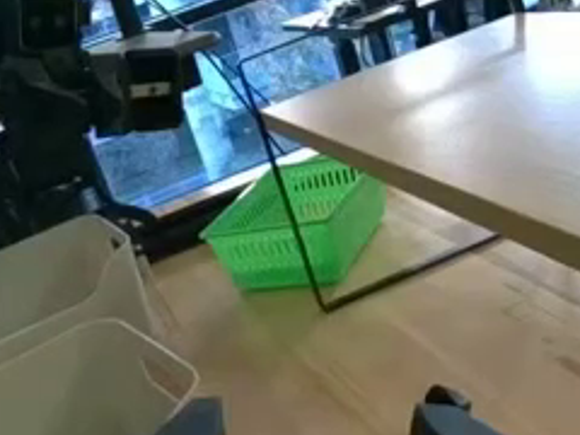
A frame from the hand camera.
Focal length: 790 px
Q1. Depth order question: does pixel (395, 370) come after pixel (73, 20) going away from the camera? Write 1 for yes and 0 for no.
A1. 0

